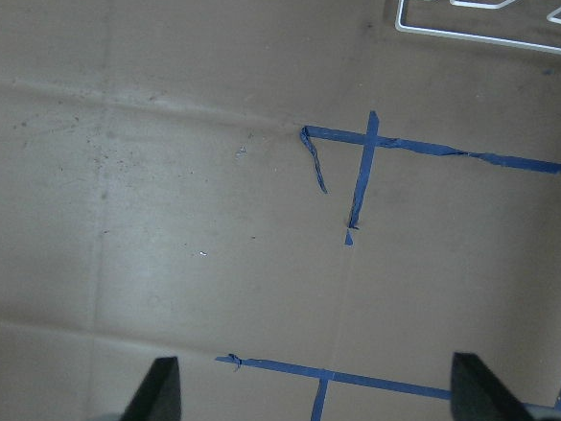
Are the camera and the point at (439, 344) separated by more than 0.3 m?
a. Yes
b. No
a
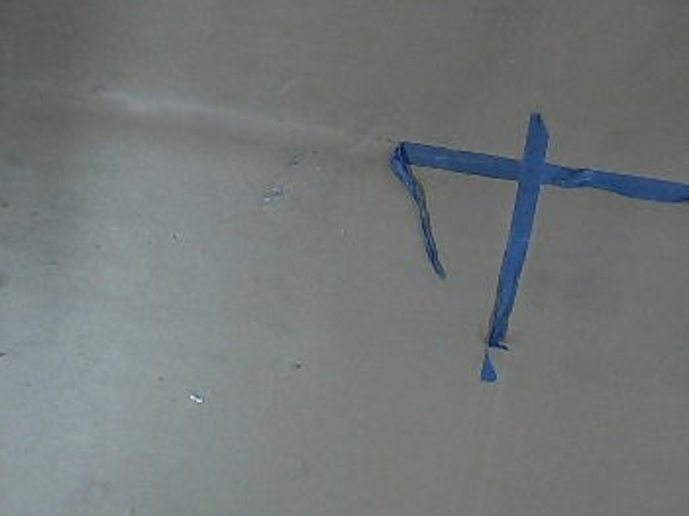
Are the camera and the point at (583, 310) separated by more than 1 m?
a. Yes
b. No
b
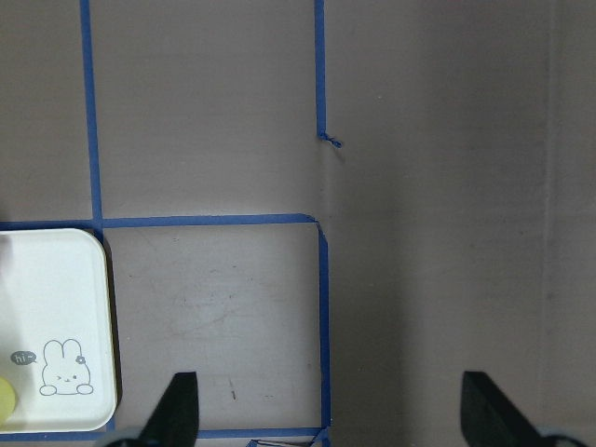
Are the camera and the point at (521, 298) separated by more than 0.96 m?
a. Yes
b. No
b
